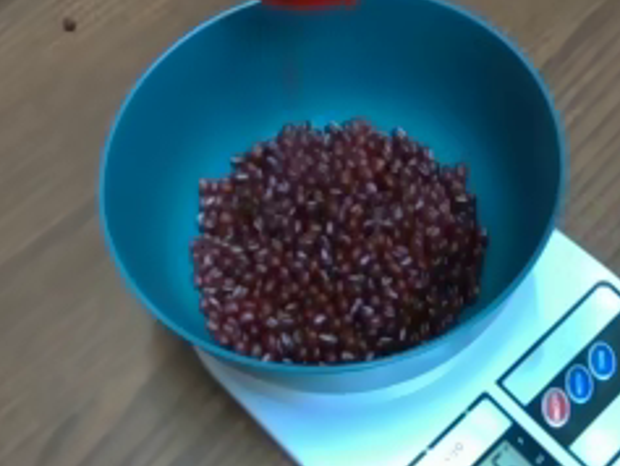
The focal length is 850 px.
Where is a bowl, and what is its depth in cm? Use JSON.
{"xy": [391, 58], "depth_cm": 35.8}
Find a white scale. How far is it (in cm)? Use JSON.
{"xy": [466, 459], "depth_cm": 33.6}
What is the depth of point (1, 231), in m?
0.42
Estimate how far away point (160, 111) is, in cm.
33.0
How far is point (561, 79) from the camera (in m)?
0.44
